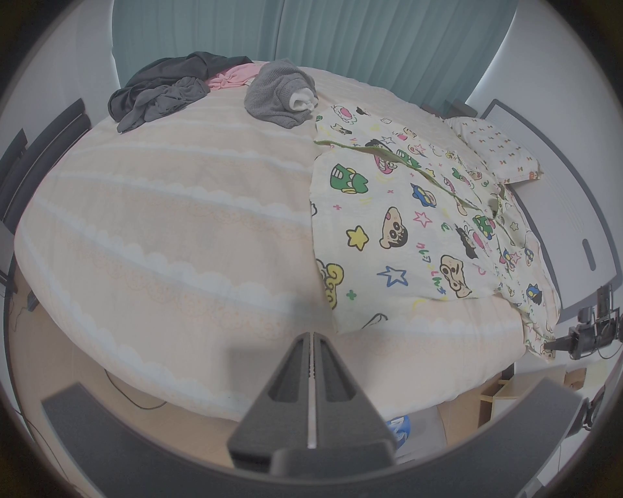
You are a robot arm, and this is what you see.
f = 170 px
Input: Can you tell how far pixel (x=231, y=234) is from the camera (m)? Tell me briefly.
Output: The estimated depth of pixel (x=231, y=234) from the camera is 0.131 m.
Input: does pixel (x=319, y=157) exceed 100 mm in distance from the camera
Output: Yes.
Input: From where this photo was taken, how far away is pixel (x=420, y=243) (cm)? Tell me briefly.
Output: Pixel (x=420, y=243) sits 15.9 cm from the camera.
